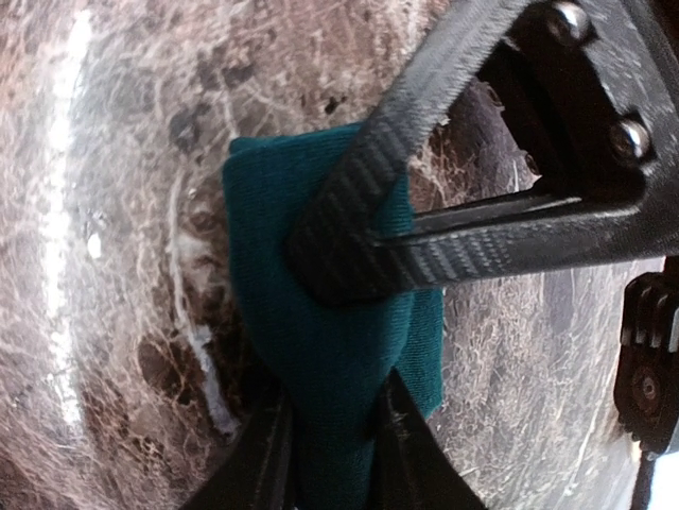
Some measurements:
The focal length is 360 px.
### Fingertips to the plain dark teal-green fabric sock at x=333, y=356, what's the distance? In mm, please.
15 mm

